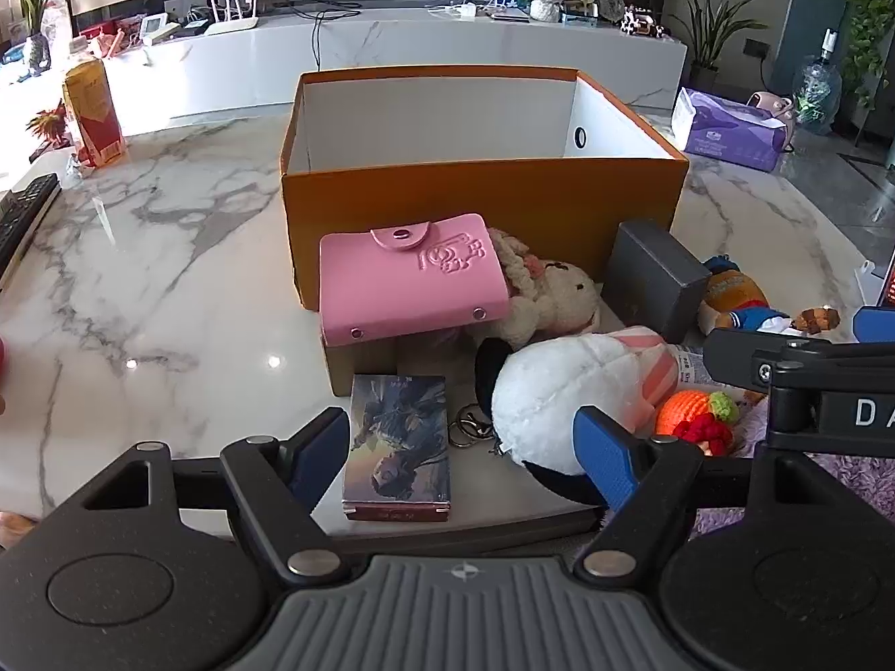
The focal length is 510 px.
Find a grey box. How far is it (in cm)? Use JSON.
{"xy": [657, 274], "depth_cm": 32.2}
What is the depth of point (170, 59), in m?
1.47
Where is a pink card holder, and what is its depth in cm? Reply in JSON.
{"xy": [411, 277], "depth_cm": 27.1}
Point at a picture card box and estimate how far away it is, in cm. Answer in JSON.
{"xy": [398, 445], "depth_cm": 25.8}
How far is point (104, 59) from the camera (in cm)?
137.4
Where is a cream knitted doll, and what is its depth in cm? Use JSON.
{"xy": [553, 301], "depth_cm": 31.8}
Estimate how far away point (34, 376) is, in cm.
28.5
